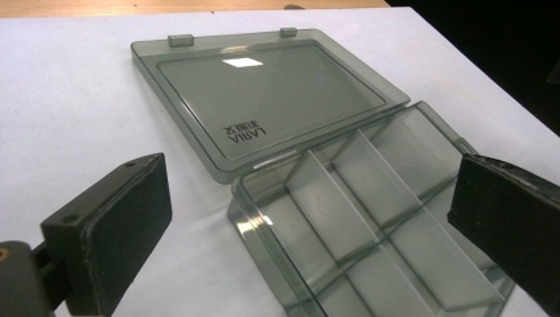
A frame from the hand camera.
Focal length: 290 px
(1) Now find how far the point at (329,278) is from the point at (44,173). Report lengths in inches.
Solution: 6.6 inches.
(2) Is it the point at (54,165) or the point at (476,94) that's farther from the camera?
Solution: The point at (476,94).
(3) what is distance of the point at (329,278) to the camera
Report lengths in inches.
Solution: 6.8 inches.
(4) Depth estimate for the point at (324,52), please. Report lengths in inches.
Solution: 12.4 inches.
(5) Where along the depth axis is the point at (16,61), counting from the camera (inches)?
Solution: 7.1 inches.
